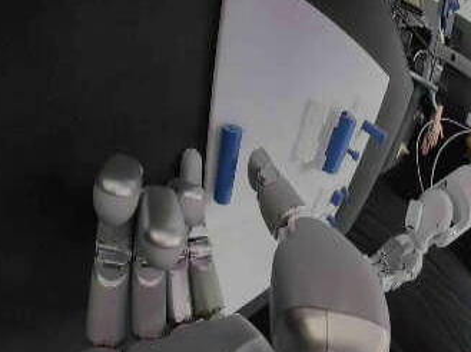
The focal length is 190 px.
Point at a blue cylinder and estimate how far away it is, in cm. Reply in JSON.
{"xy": [342, 139], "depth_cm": 18.8}
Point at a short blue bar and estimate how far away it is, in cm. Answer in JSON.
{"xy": [228, 163], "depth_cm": 13.2}
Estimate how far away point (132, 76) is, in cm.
8.7
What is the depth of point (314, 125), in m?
0.190
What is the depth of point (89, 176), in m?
0.099
